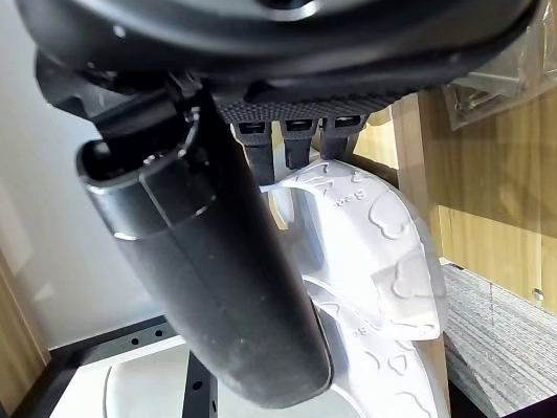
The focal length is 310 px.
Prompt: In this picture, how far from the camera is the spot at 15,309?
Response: approximately 0.373 m

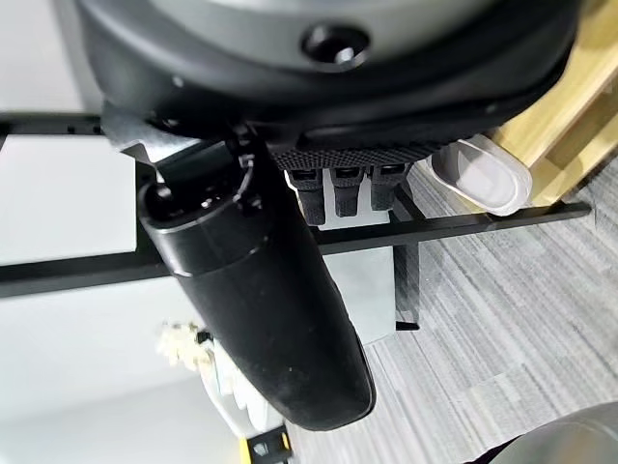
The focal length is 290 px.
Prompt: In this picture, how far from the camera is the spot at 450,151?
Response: approximately 0.484 m

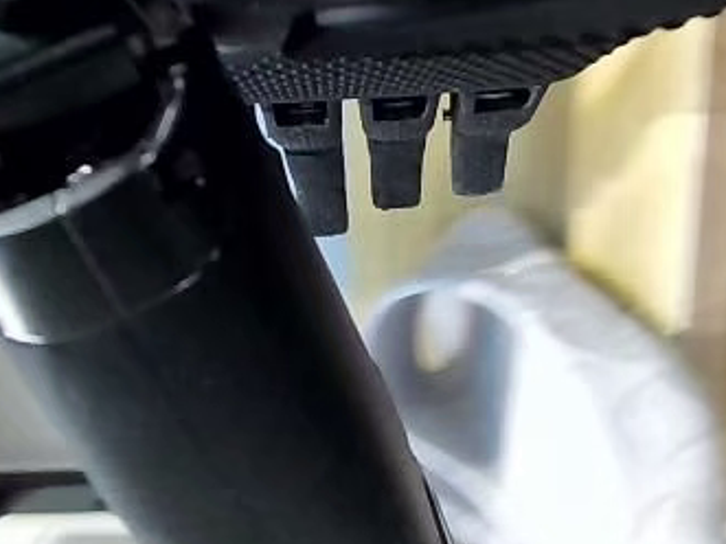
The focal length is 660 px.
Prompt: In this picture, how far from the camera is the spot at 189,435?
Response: approximately 0.065 m

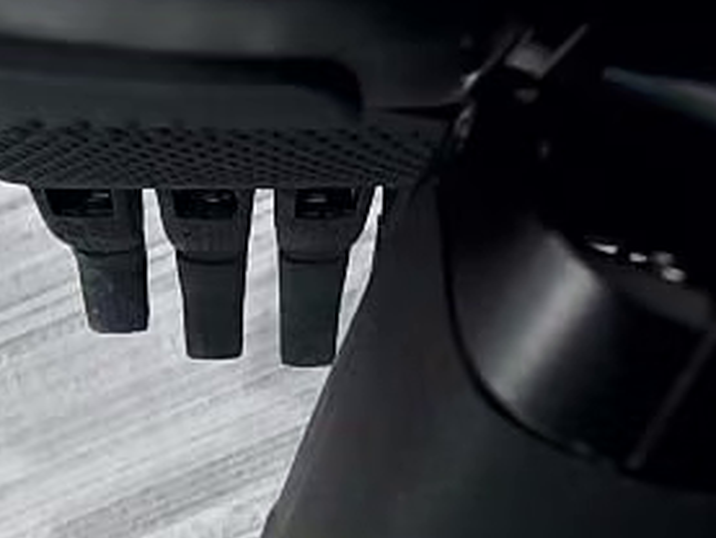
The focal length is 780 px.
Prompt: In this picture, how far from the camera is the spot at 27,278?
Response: approximately 0.551 m

